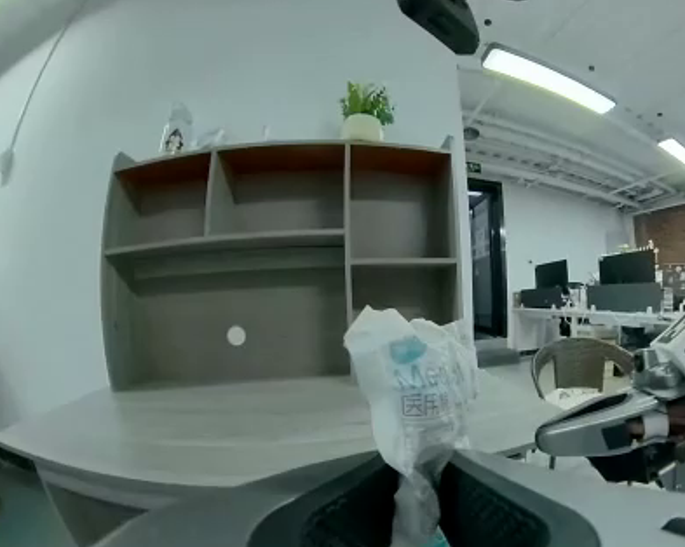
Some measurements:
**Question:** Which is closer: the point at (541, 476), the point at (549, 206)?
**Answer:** point at (541, 476)

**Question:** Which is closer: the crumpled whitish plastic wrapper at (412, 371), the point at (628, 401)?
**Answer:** crumpled whitish plastic wrapper at (412, 371)

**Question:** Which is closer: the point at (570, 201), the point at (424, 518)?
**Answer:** point at (424, 518)

